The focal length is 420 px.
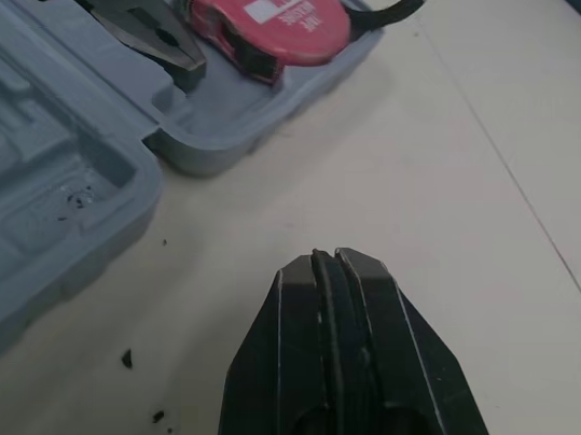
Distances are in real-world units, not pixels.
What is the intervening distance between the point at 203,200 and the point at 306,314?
0.256 ft

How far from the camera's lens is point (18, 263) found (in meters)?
0.11

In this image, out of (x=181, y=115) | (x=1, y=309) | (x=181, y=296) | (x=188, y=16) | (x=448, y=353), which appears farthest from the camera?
(x=188, y=16)

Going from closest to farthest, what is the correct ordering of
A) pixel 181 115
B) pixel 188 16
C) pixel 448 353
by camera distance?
pixel 448 353, pixel 181 115, pixel 188 16

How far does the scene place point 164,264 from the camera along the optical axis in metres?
0.12

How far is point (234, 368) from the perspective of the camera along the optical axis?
2.51 inches

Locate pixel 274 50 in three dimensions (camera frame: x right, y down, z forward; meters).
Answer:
(-0.006, -0.063, 0.160)

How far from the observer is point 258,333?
6.9 cm

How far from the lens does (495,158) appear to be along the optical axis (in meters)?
0.20

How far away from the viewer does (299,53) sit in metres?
0.16

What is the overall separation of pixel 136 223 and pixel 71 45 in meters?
0.07

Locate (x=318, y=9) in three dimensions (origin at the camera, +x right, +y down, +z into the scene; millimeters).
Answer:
(12, -88, 178)

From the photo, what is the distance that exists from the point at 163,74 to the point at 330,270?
0.330 ft

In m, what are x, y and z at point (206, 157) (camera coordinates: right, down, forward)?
(-0.026, -0.018, 0.132)

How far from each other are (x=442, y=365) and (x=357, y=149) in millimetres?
121

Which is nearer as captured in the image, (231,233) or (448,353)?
(448,353)

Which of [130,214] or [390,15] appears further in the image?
[390,15]

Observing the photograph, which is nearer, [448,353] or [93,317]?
[448,353]

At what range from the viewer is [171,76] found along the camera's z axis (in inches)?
5.97

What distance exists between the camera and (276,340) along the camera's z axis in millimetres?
65

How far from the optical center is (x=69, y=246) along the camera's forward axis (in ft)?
0.34

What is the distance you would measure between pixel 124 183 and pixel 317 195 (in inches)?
2.52

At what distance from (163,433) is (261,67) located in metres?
0.13
